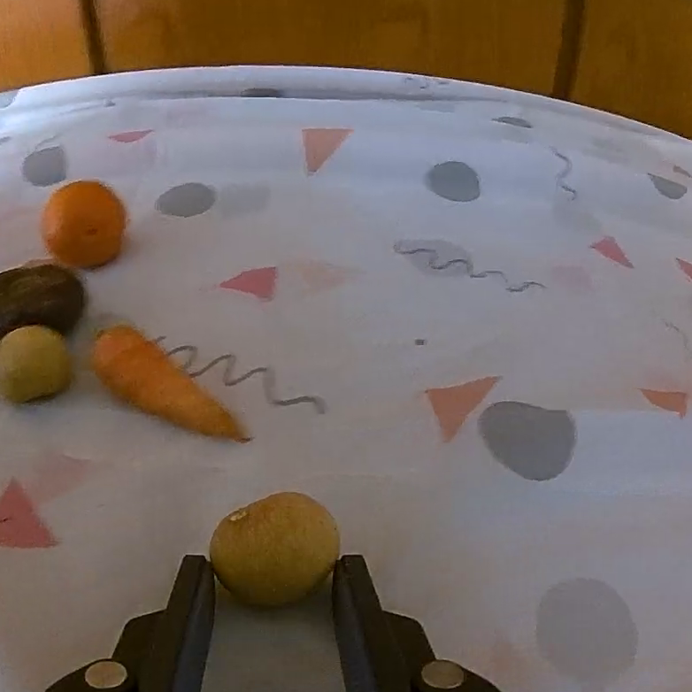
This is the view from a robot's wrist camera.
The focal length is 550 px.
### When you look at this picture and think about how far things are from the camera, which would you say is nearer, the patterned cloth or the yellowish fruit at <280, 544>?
the yellowish fruit

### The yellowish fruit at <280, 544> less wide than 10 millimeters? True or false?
false

